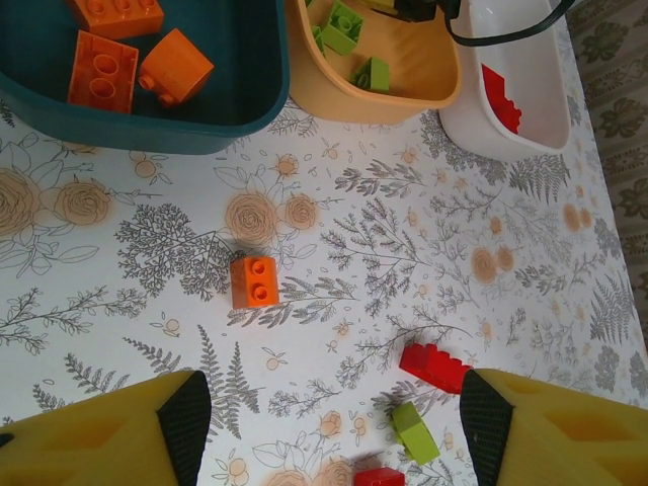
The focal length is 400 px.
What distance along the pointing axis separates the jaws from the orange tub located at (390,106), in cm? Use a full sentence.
The along-axis distance from the fingertips to the orange tub located at (390,106) works out to 25.6cm.
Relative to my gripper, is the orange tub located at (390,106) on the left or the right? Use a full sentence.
To grasp the orange tub located at (390,106), the jaws have to slide right.
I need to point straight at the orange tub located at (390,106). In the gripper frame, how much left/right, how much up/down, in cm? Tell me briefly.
Move the gripper 4.7cm right and 3.4cm up.
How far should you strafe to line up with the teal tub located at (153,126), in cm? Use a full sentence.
Centering the tool tip on the teal tub located at (153,126) calls for a sideways translation of 9.0cm left.
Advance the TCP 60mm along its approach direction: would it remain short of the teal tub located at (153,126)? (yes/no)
yes
